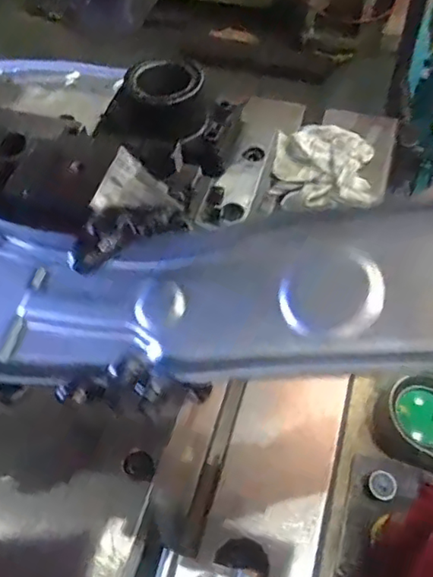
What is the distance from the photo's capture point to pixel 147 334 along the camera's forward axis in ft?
0.967

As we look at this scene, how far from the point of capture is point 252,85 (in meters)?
2.554

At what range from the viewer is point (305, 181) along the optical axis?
0.822 metres

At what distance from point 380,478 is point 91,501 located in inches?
12.75

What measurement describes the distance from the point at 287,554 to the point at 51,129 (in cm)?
46.2

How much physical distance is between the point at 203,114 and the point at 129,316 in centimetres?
31.7

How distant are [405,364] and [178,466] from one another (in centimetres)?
38.6

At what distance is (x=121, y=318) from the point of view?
305mm

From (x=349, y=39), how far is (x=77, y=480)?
7.564ft

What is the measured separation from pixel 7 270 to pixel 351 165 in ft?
1.875

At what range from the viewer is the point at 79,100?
62.7cm

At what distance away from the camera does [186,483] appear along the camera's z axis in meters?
0.587

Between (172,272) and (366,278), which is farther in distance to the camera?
(172,272)

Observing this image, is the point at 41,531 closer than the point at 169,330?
No

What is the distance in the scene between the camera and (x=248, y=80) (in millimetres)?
2562

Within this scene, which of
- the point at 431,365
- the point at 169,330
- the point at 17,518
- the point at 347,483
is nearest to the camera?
the point at 431,365

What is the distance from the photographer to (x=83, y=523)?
0.438m

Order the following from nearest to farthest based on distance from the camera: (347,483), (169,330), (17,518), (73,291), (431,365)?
(431,365) → (169,330) → (73,291) → (17,518) → (347,483)

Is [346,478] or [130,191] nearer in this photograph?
[130,191]

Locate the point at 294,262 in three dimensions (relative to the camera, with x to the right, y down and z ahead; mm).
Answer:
(36, -12, 283)

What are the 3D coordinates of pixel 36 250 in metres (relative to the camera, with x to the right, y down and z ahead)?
(-0.107, -0.022, 0.350)

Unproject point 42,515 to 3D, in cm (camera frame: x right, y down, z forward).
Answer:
(-12.6, 16.4, 42.7)

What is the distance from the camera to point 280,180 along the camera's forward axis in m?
0.831
